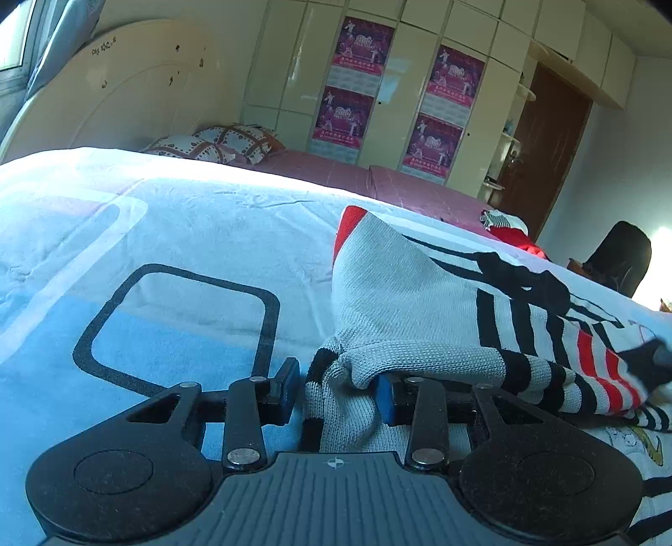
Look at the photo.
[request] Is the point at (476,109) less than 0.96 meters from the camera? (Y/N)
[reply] N
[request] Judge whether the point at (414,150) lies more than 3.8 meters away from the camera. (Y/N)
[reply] N
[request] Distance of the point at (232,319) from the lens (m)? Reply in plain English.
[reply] I'd estimate 0.18 meters.
